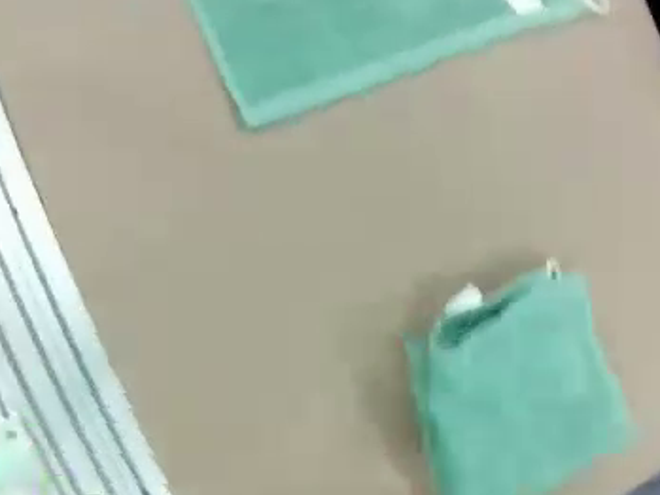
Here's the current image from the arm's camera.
- Determine whether point (415, 182) is located at a distance greater than 1000 mm from the camera.
[A] No
[B] Yes
- A
- Determine whether point (2, 297) is located at a distance greater than 300 mm from the camera.
[A] No
[B] Yes
- B
- Determine whether point (290, 227) is located at a distance greater than 1000 mm from the camera.
[A] No
[B] Yes
- A
- Determine whether point (103, 361) is located at a distance greater than 500 mm from the camera.
[A] Yes
[B] No
- A
- Determine whether point (418, 42) is located at a distance greater than 1300 mm from the camera.
[A] No
[B] Yes
- A
- Determine whether point (645, 437) is located at a distance greater than 1000 mm from the camera.
[A] No
[B] Yes
- A
